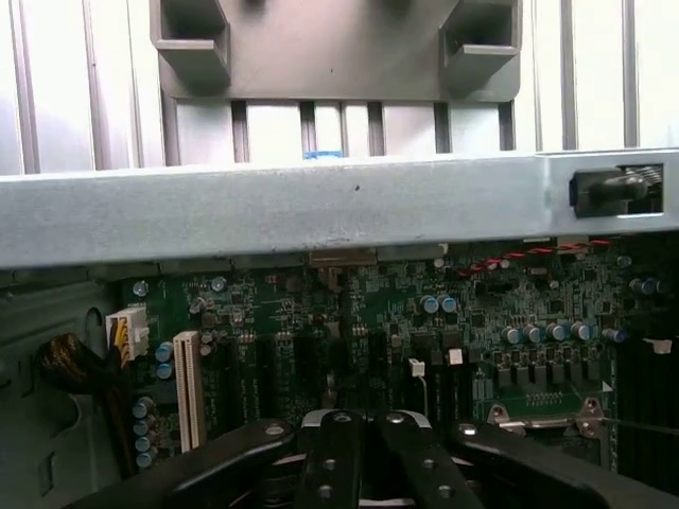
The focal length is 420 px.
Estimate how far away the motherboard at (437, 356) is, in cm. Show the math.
Real span ≈ 27.5 cm
Opposite edges: (131, 363), (617, 353)
Span in pixels = √((617 − 131)² + (363 − 353)²) = 486 px
Depth = focal length × real span / span in pixels = 420 × 27.5 / 486 = 23.8 cm
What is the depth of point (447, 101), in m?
0.247
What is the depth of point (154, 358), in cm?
22.6
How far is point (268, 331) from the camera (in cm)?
22.9
